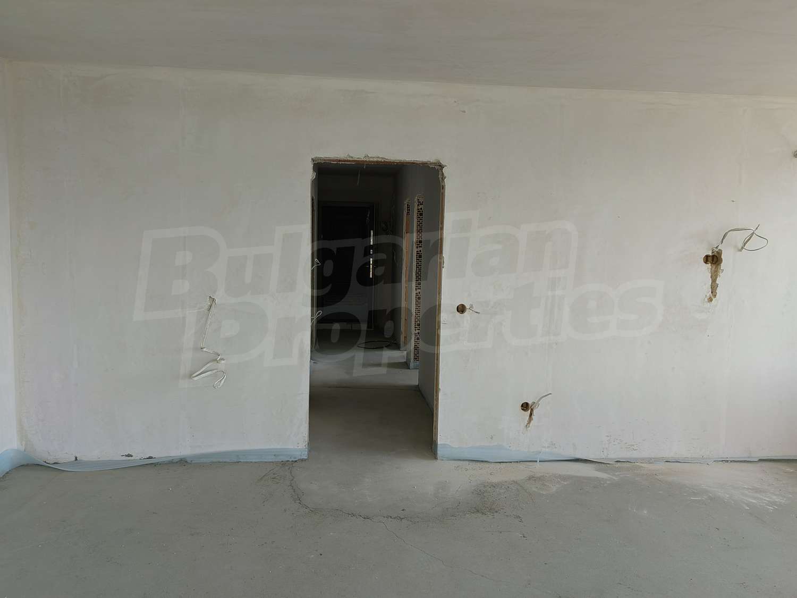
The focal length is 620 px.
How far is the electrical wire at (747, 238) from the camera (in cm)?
447.0
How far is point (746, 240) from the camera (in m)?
4.420
